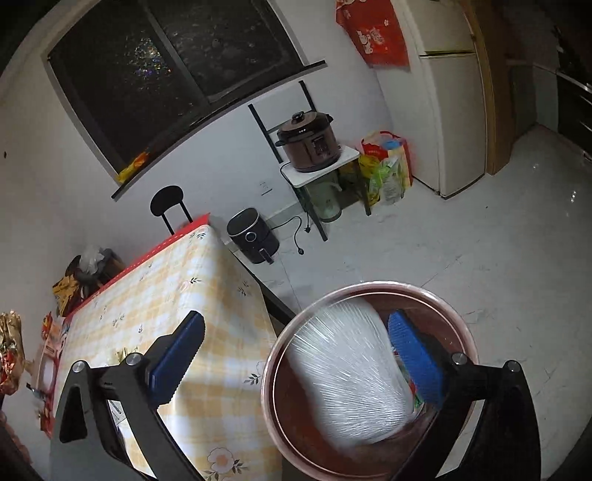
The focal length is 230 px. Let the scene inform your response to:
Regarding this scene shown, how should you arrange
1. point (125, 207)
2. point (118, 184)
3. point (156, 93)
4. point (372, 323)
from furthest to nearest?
point (125, 207)
point (118, 184)
point (156, 93)
point (372, 323)

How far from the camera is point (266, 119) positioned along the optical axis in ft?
3.955

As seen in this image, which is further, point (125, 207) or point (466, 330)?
point (125, 207)

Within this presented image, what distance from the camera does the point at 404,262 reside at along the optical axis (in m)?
1.049

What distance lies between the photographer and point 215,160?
4.154 ft

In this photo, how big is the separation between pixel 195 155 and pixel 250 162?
0.349 metres

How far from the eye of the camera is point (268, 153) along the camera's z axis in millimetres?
1347

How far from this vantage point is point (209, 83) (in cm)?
106.9

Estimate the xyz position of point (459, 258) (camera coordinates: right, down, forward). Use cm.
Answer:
(81.2, 6.2, 90.7)

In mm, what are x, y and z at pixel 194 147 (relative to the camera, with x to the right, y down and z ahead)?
(-596, -591, 1173)

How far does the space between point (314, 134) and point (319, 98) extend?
479 mm

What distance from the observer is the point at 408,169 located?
4.291 feet

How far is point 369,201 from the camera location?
53.99 inches

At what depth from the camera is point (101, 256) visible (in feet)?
3.753

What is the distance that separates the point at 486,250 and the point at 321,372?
1.113 meters

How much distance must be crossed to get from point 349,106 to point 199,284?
4.734ft

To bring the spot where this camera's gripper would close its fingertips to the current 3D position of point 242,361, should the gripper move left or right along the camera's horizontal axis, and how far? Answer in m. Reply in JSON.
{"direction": "left", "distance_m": 0.073}

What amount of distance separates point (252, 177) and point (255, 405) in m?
1.350

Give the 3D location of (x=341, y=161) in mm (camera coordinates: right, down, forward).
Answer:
(239, -433, 1089)

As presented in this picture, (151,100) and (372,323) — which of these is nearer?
(372,323)

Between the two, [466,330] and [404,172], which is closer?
[466,330]

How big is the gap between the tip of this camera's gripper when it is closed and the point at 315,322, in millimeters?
180

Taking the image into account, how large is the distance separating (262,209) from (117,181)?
1051 mm

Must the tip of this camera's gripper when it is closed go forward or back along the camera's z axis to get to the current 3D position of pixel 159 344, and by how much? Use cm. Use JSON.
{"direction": "back", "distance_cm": 5.4}

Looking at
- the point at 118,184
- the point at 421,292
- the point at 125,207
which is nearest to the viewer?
the point at 421,292

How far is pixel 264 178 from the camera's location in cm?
144.3

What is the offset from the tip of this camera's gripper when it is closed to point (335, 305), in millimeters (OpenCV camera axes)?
(54, 43, 168)
